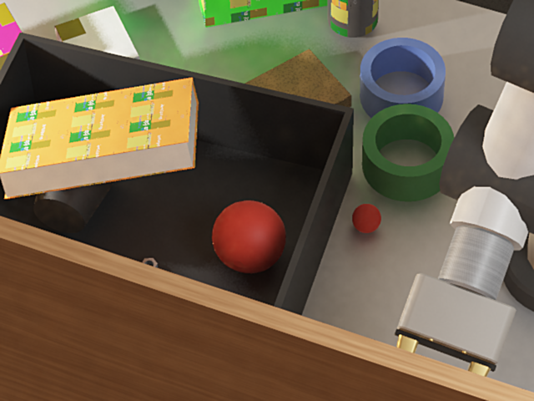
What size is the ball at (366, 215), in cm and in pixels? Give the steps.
Actual size ≈ 3.2 cm
Opposite edges: (366, 204), (366, 232)
Apparent size = 232 - 204 = 28 px
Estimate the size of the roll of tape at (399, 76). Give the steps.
Actual size ≈ 9.9 cm
Opposite edges: (361, 79), (445, 73)
Apparent size = √((445 - 361)² + (79 - 73)²) = 84 px
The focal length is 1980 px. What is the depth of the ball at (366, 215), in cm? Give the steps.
Depth = focal length × actual size / apparent size = 1980 × 3.2 / 28 = 226.3 cm
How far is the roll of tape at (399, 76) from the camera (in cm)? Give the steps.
Depth = focal length × actual size / apparent size = 1980 × 9.9 / 84 = 233.4 cm
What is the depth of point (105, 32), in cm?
240.1
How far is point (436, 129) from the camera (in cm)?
228.1
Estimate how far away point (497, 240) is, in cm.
190.5
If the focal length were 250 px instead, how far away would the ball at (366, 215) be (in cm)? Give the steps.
Depth = focal length × actual size / apparent size = 250 × 3.2 / 28 = 28.6 cm
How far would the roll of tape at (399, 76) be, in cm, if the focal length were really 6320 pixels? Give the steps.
Depth = focal length × actual size / apparent size = 6320 × 9.9 / 84 = 744.9 cm
